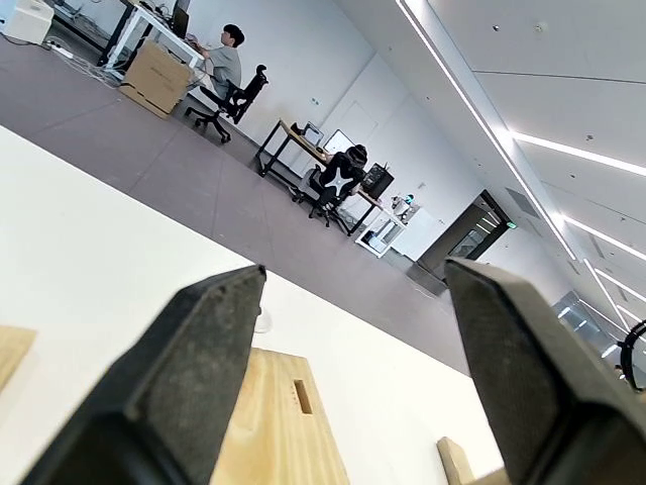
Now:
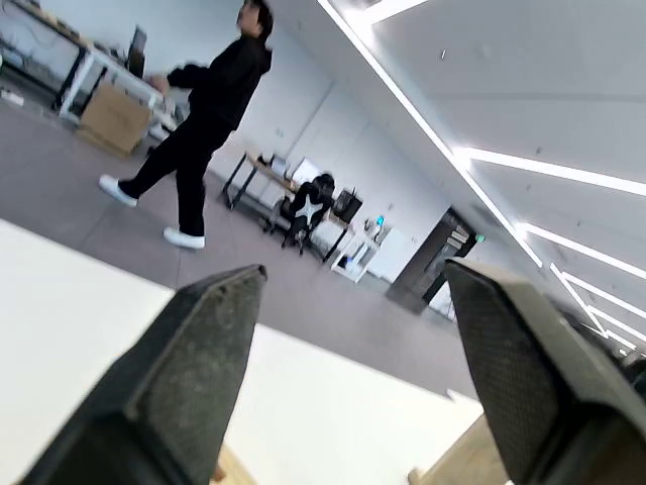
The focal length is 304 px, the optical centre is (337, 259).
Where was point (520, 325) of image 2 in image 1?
on the gripper
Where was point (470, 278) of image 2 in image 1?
on the gripper
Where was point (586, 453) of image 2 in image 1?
on the gripper
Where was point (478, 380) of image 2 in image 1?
on the gripper
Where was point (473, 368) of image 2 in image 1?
on the gripper
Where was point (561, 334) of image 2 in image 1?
on the gripper
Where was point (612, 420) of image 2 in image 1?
on the gripper
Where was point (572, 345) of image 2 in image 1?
on the gripper
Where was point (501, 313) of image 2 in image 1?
on the gripper
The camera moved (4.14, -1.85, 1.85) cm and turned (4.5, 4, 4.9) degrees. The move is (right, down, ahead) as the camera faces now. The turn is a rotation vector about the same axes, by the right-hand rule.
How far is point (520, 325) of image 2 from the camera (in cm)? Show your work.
In image 1: it moves with the camera, so can't triangulate
Depth by eye ≈ 5.9 cm
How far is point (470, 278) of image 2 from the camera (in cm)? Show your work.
In image 1: it moves with the camera, so can't triangulate
Depth by eye ≈ 7.9 cm
